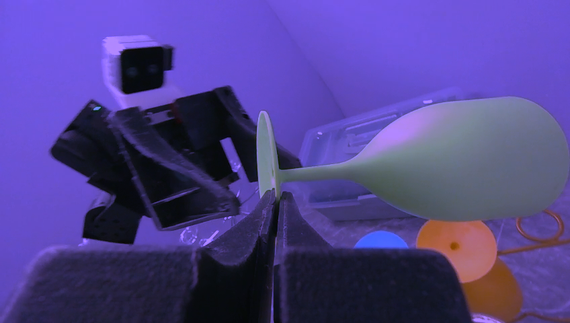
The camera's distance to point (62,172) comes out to 26.2 inches.
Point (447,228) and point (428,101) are 15.9 inches apart.
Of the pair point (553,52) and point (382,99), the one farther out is point (382,99).
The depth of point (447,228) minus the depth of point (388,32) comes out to -13.5 inches.
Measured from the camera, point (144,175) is 8.8 inches away.
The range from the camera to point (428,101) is 25.2 inches.
